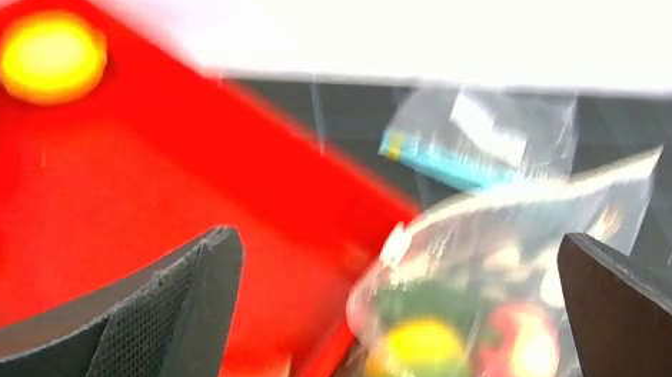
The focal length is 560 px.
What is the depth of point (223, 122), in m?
0.536
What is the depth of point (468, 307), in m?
0.413
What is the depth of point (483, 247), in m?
0.377
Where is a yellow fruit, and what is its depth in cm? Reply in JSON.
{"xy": [50, 53], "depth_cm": 50.8}
